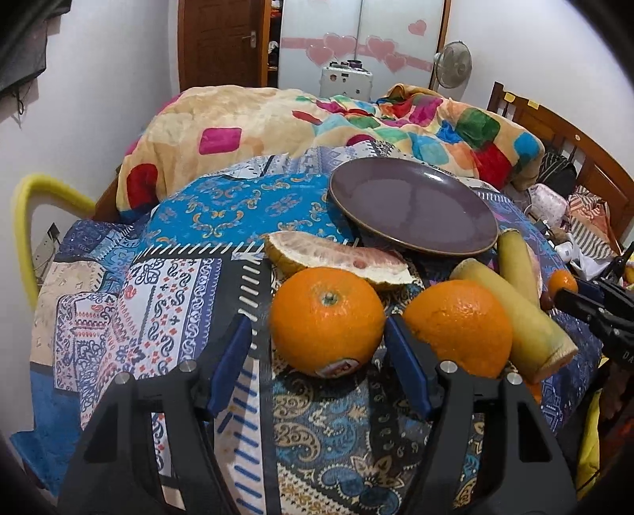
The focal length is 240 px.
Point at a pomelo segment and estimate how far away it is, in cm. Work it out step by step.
Location: (293, 251)
Endpoints: (265, 250), (408, 269)
Span in pixels = sqrt((408 - 265)^2 + (269 - 250)^2) = 144 px
True span: about 10.9 cm
Distance = focal length * true span / span in pixels = 240 * 10.9 / 144 = 18.2 cm
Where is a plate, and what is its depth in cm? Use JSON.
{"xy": [415, 204], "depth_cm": 25.4}
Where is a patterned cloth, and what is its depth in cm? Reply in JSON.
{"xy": [210, 129], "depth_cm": 45.4}
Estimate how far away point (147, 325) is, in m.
0.134
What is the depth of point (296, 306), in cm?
11.0
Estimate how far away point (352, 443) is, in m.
0.097
